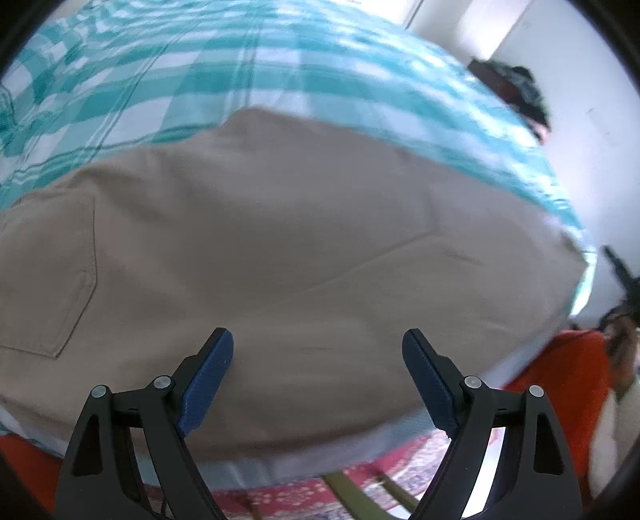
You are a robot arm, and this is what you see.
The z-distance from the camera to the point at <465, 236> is 0.188 m.
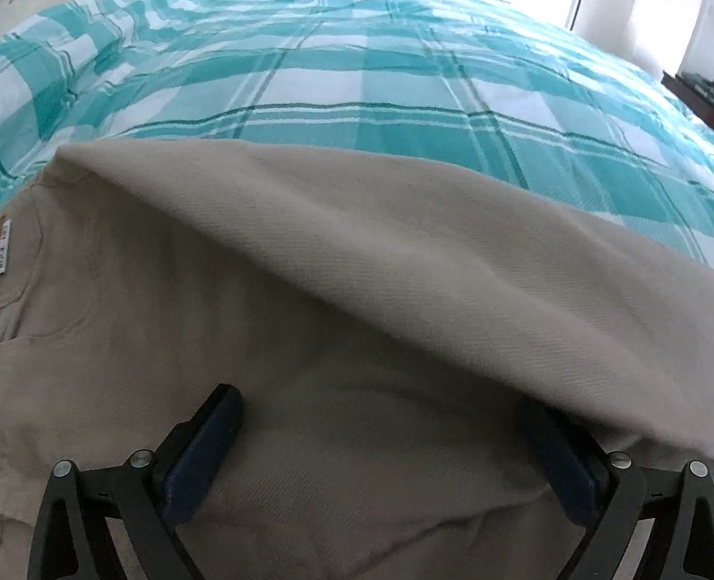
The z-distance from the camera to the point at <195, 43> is 0.352 m.
